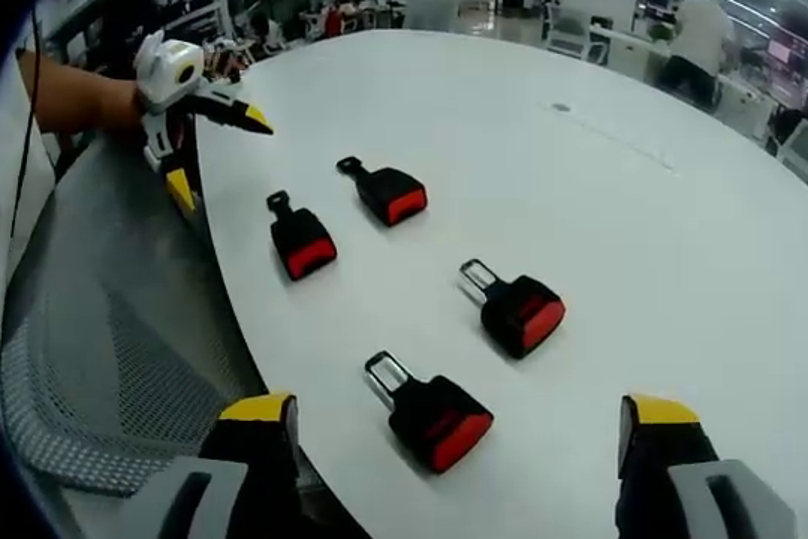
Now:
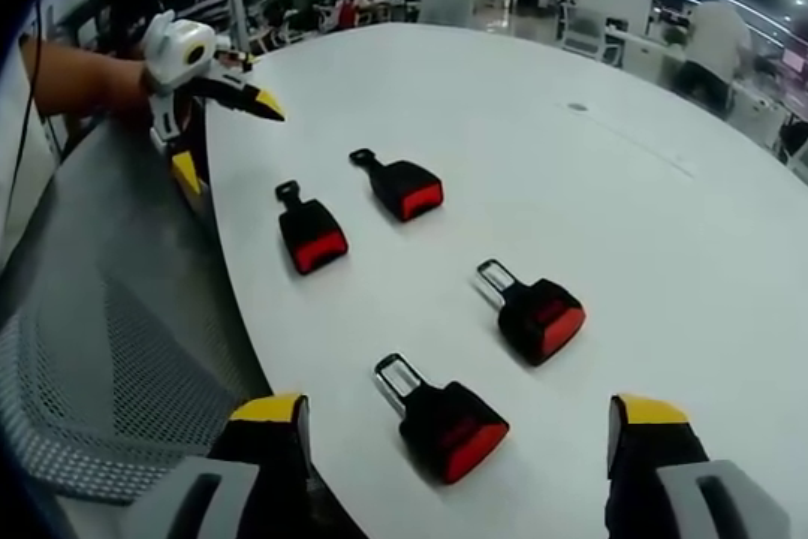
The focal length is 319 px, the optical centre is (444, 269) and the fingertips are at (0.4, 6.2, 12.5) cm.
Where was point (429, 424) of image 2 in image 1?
[417, 416]
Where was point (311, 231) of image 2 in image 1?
[302, 238]
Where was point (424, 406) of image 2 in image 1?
[411, 399]
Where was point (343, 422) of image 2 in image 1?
[336, 417]
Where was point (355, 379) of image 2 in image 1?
[345, 376]
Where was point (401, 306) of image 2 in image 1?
[388, 306]
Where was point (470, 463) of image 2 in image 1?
[457, 453]
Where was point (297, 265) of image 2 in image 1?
[288, 272]
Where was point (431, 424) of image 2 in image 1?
[419, 416]
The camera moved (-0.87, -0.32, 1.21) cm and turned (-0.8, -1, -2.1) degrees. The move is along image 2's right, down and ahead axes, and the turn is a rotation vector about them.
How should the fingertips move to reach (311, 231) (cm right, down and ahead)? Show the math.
In image 1: (302, 238)
Lens distortion: small
Corrected for the turn = (302, 238) rotated by (0.8, 1, 2.1) degrees = (310, 229)
Disparity in y = 229 - 231 = -2 px, too small to triangulate
Depth by eye: about 25.6 cm
Right of the camera: about -11.4 cm
Down from the camera: about -3.3 cm
From the fingertips = (right, down, depth) - fingertips = (-11.4, -3.3, 25.6) - (0.4, 6.2, 12.5) = (-11.8, -9.5, 13.1) cm
Between the fingers? no
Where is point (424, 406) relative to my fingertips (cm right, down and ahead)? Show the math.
In image 1: (411, 399)
Lens distortion: small
Corrected for the turn = (411, 399) rotated by (0.8, 1, 2.1) degrees = (412, 392)
Disparity in y = 392 - 406 = -14 px
Pixels from centre = 392 - 269 = 123 px
Depth = (focal length * move down - pixels from centre * move ahead) / disparity = (319 * (-0.32) - 123 * 1.21) / (-14) = (-102.08 - 148.83) / (-14) = -250.91 / (-14) = 17.9 cm
Right of the camera: about -1.2 cm
Down from the camera: about 8.2 cm
From the fingertips = (right, down, depth) - fingertips = (-1.2, 8.2, 17.9) - (0.4, 6.2, 12.5) = (-1.6, 2.0, 5.4) cm
Between the fingers? no
